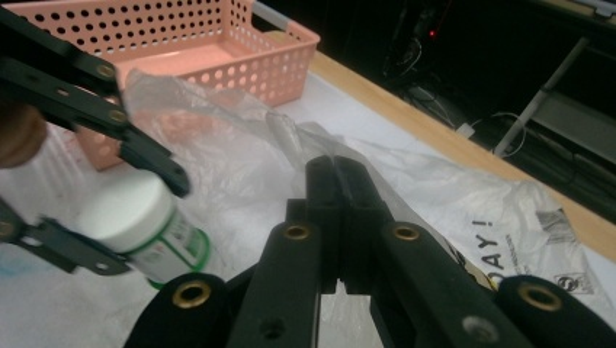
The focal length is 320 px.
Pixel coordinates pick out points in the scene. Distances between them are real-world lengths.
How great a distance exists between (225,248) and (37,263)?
133mm

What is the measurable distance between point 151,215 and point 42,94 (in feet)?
0.214

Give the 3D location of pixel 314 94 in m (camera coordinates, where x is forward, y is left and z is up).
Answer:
(0.446, -0.010, 0.111)

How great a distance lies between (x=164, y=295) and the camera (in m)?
0.057

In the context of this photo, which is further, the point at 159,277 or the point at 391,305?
the point at 159,277

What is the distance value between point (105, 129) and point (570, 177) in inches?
77.31

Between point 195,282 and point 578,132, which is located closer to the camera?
point 195,282

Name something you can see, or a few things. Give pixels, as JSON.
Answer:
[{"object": "thin clear plastic bag", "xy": [238, 145]}]

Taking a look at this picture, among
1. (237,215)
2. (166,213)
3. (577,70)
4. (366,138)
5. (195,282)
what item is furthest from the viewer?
(577,70)

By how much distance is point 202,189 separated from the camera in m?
0.292

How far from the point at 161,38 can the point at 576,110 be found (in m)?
1.548

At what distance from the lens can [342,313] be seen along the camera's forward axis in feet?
0.761

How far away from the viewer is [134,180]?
14.4 centimetres

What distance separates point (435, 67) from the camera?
68.39 inches

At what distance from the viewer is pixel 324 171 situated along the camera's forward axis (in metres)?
0.103

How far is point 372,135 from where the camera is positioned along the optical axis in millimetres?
397

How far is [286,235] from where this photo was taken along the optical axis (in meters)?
0.073

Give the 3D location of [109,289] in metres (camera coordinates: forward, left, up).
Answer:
(0.221, 0.139, -0.081)
